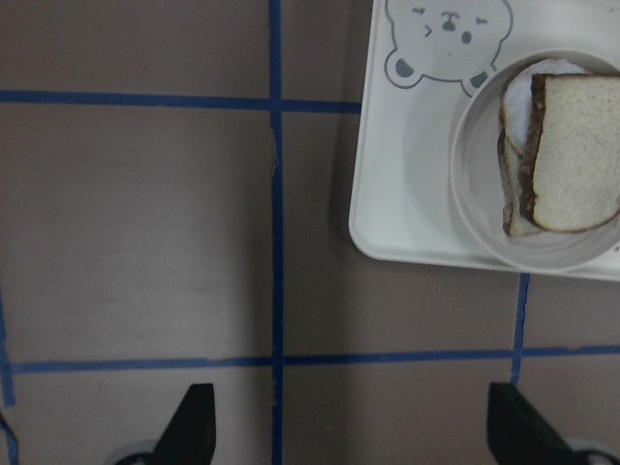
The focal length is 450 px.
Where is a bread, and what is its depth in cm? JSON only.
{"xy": [569, 173], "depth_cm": 37.7}
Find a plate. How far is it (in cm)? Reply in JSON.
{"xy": [545, 252], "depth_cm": 43.2}
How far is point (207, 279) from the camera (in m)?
0.406
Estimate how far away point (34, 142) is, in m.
0.371
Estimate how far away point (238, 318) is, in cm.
41.5
